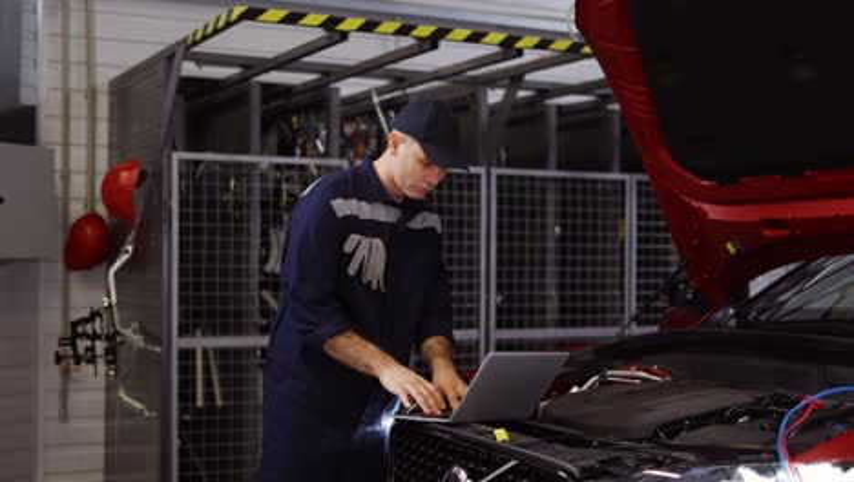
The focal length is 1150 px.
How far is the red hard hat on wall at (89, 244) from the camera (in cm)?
587.9
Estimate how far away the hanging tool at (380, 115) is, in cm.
637.1
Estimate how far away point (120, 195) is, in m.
5.449
